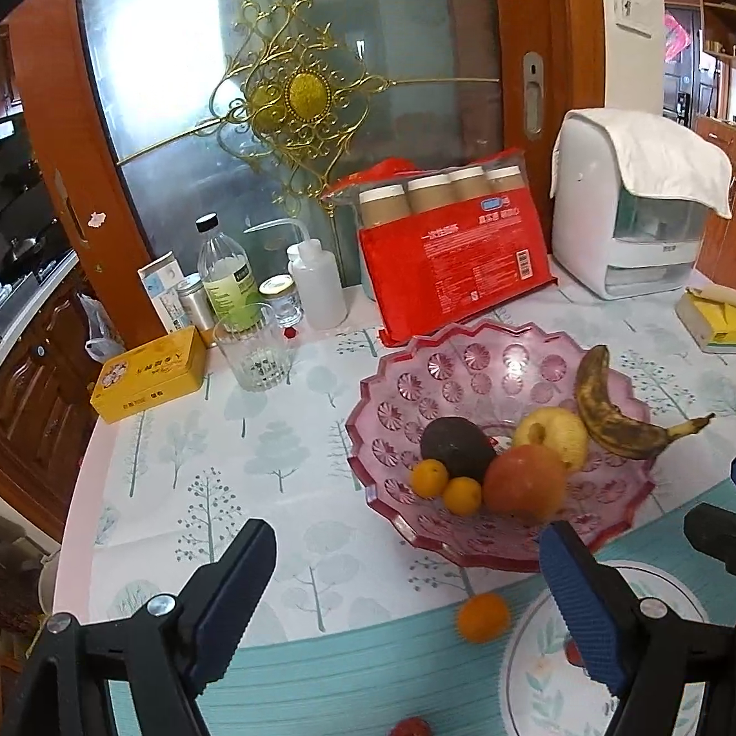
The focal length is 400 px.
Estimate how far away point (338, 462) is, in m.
0.404
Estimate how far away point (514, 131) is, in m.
0.498
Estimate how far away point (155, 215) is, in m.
0.470
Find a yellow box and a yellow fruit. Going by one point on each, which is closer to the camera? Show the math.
Yellow box: pixel (163, 369), depth ≈ 46.9 cm
Yellow fruit: pixel (460, 497), depth ≈ 31.7 cm
Depths: 31.7 < 46.9
Answer: yellow fruit
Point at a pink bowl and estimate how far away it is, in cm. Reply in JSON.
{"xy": [489, 372], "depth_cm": 42.6}
